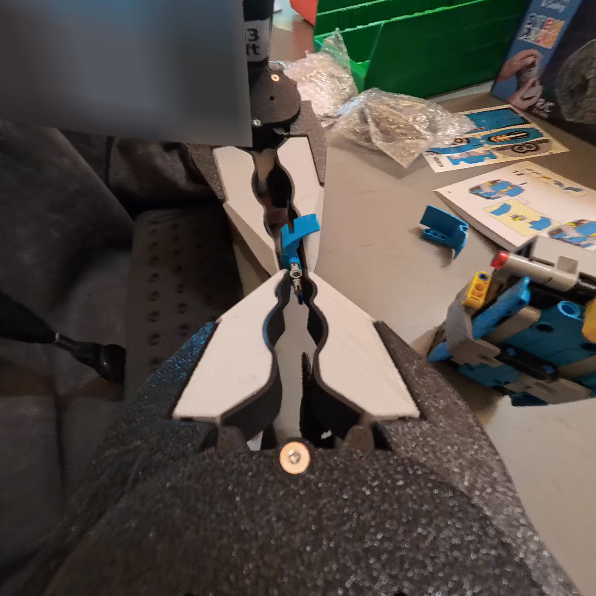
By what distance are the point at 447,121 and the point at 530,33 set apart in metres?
0.17

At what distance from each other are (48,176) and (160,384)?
26.6 centimetres

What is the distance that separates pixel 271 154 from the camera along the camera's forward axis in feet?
0.63

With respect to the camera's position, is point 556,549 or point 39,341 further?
point 39,341

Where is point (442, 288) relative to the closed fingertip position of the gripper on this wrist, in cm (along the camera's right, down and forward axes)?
(13.3, 0.6, 7.6)

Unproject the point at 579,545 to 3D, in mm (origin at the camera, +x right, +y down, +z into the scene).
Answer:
(155, 137, 138)

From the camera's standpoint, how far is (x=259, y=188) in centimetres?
20.6

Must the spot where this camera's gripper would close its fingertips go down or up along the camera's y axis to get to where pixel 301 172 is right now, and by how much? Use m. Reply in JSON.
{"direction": "up", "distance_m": 0.070}

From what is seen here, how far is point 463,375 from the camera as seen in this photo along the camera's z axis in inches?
7.42

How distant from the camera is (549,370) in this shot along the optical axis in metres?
0.12

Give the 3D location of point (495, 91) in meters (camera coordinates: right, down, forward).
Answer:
(0.307, -0.321, 0.388)

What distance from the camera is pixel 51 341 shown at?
0.18m

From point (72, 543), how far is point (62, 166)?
29.8 centimetres

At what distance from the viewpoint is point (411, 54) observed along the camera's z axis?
0.34 m

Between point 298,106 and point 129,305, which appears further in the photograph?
point 129,305

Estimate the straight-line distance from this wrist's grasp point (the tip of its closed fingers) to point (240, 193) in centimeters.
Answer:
6.4

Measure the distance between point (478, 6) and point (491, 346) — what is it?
464 mm

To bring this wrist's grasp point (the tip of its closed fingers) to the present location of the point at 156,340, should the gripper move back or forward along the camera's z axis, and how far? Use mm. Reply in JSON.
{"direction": "forward", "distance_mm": 48}

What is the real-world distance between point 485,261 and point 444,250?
0.121 ft

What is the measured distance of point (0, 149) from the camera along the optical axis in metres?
0.19

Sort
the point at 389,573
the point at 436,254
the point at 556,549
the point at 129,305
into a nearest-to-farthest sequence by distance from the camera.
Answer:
the point at 389,573, the point at 556,549, the point at 129,305, the point at 436,254

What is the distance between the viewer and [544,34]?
313mm

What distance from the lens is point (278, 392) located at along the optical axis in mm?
79

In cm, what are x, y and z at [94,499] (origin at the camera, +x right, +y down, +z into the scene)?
(-4.0, 3.9, 4.9)

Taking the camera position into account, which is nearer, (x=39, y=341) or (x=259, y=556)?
(x=259, y=556)

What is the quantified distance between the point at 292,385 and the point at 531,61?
518 millimetres

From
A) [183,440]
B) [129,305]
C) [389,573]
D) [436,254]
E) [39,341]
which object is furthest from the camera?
[436,254]
